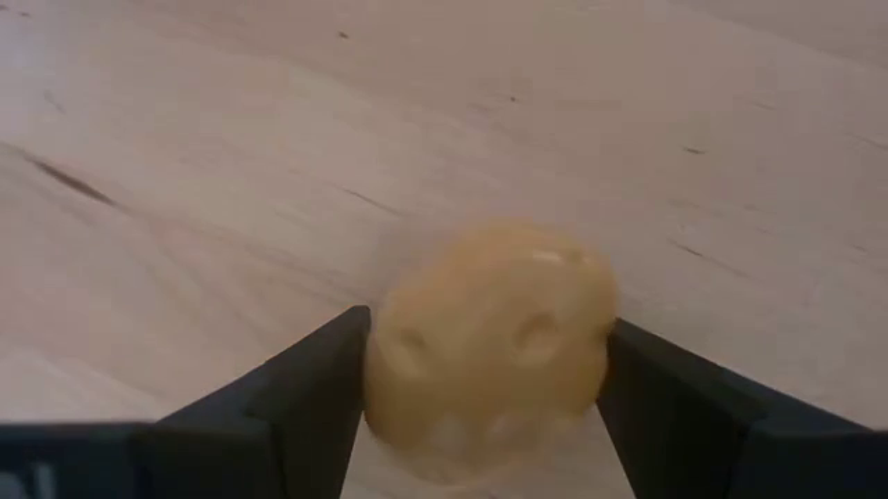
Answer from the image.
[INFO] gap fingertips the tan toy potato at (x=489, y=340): 1.0 in
